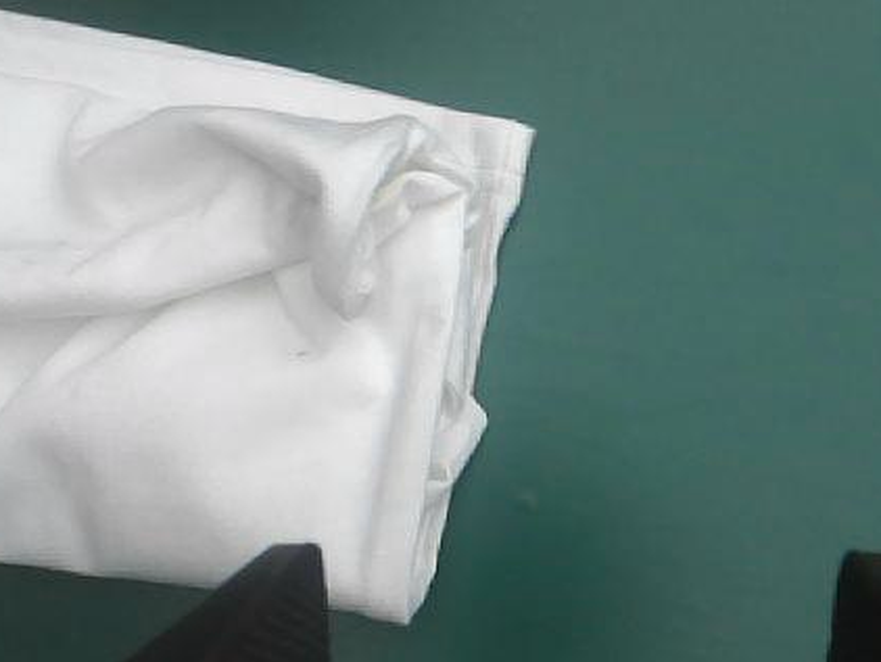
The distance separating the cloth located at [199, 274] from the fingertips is 18.6 cm.
